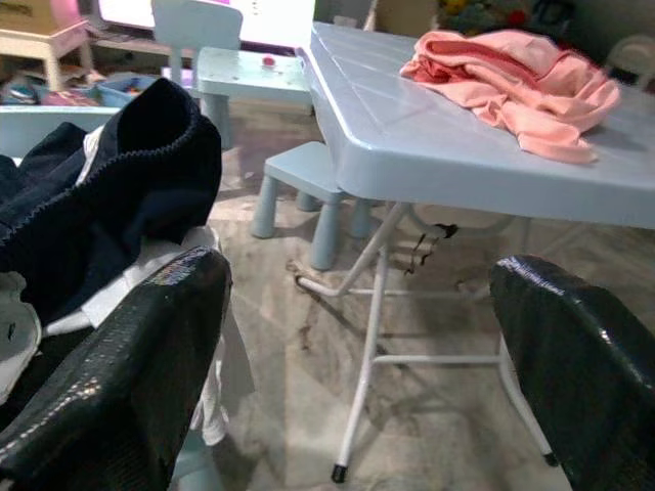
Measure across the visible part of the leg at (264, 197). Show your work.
Real span ≈ 21.7 cm
Edges: (261, 238), (267, 176)
Span in pixels = √((267 − 261)² + (238 − 176)²) = 62 px
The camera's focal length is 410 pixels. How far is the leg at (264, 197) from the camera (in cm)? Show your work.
Distance = focal length × real span / span in pixels = 410 × 21.7 / 62 = 143.5 cm
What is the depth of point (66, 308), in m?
0.286
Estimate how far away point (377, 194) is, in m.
0.317
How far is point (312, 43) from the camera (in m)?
0.638
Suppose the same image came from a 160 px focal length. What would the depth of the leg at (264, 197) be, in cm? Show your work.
Distance = focal length × real span / span in pixels = 160 × 21.7 / 62 = 56.0 cm
